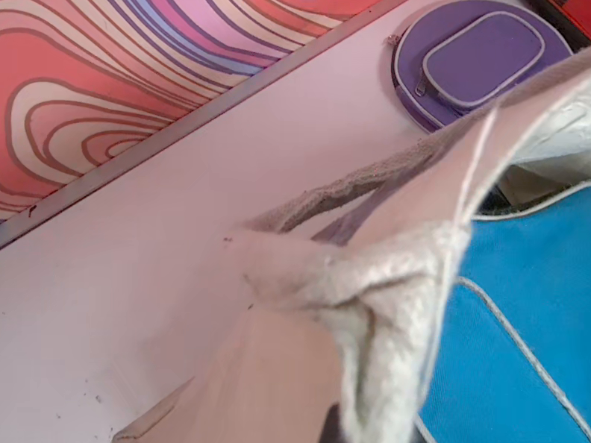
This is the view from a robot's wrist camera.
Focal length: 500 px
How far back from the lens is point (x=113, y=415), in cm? 41.9 centimetres.
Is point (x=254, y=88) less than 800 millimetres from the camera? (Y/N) Y.
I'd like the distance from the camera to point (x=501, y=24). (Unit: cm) 52.5 centimetres.
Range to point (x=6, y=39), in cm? 40.0 centimetres.
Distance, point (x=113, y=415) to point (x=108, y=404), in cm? 0.9 centimetres.
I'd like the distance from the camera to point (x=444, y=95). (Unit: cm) 48.6 centimetres.
